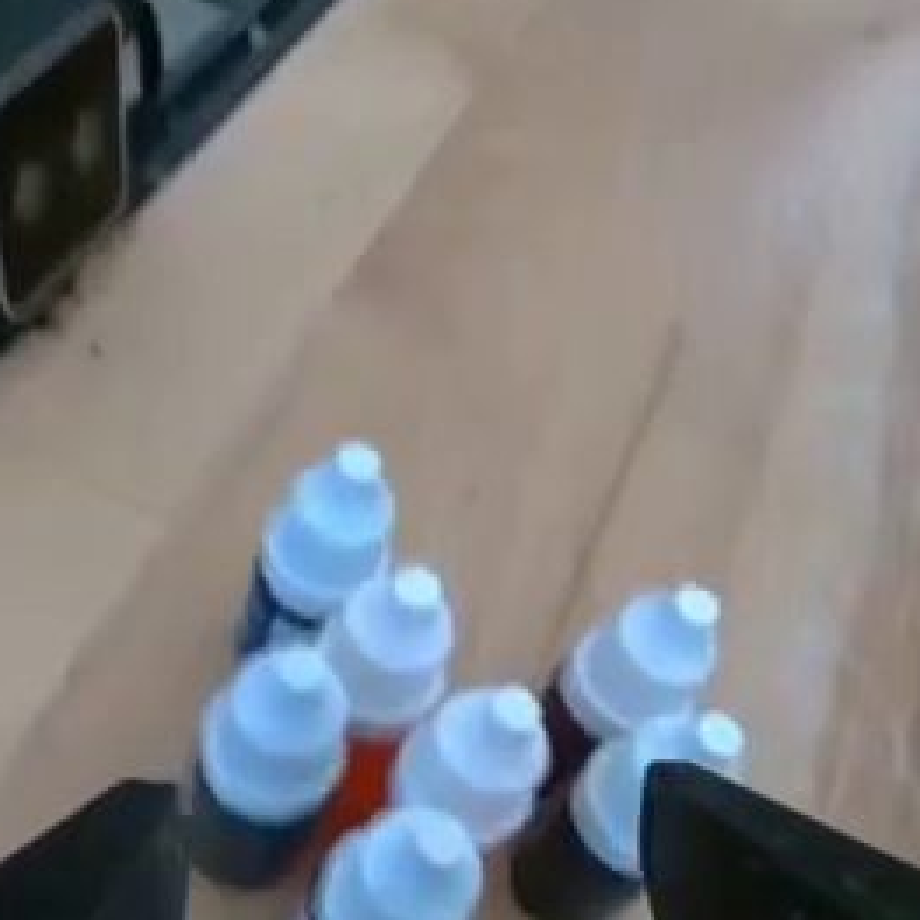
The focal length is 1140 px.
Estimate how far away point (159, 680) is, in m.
0.178
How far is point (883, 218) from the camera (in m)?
0.291
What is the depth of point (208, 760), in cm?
14.6
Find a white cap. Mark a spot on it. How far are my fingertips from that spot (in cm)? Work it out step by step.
Where the fingertips would meet: pixel (420, 806), depth ≈ 10.9 cm
White cap: pixel (470, 757), depth ≈ 13.6 cm
Forward = object depth - fingertip depth = 13.6 - 10.9 = 2.7 cm
Right of the fingertips ≈ 0.9 cm
Down from the fingertips ≈ -0.1 cm
Distance = √(forward² + right² + down²) = √(2.7² + 0.9² + (-0.1)²) = 2.8 cm
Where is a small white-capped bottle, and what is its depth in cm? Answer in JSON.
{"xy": [634, 673], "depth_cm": 14.9}
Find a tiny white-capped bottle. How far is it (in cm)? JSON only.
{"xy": [571, 872], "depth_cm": 15.6}
